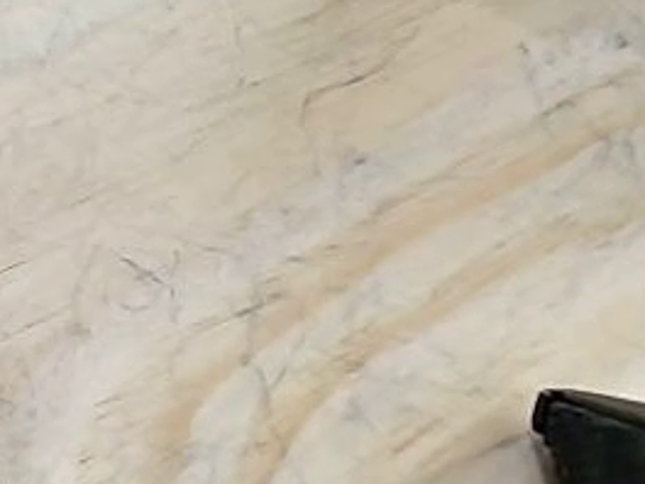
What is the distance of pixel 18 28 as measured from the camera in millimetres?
147

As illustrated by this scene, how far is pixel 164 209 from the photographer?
0.390ft

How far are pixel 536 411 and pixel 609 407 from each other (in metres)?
0.01

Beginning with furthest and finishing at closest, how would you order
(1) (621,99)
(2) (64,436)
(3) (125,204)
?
(1) (621,99) → (3) (125,204) → (2) (64,436)

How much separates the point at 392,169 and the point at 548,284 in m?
0.03

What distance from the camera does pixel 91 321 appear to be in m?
0.10

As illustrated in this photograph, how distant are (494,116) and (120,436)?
0.292ft

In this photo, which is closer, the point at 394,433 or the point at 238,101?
the point at 394,433

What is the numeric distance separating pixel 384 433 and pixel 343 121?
0.06 m

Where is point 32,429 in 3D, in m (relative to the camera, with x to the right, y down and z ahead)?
(-0.037, 0.024, 0.090)

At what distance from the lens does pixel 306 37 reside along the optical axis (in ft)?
0.50

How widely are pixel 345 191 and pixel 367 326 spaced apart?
0.03 metres

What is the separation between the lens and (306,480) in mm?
92

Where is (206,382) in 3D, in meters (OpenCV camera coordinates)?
(-0.016, 0.019, 0.099)

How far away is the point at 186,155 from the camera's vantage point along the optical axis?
12.8cm

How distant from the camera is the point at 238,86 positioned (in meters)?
0.14

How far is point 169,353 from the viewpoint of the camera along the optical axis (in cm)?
10.1

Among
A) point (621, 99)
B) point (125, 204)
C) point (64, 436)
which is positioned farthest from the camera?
point (621, 99)

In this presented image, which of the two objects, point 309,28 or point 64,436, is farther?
point 309,28

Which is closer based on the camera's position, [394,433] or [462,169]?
[394,433]

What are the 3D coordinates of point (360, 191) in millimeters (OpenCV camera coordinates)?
(6, -8, 128)

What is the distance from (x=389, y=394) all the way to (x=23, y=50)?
96 mm

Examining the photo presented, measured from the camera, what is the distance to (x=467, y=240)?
12.4 centimetres
